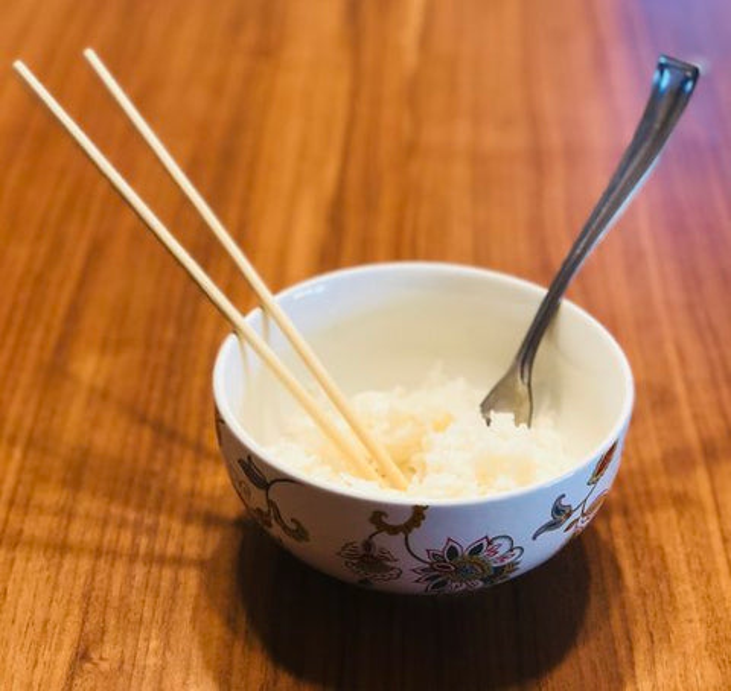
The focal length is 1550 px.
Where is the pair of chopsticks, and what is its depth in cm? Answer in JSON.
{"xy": [209, 286], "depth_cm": 54.3}
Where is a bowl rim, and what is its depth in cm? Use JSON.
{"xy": [407, 498], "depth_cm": 48.3}
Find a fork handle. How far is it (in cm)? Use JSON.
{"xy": [617, 189], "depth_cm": 58.5}
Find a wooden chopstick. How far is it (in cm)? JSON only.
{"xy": [248, 274], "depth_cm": 56.0}
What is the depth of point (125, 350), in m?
0.651
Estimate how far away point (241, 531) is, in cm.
56.3
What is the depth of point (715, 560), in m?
0.553
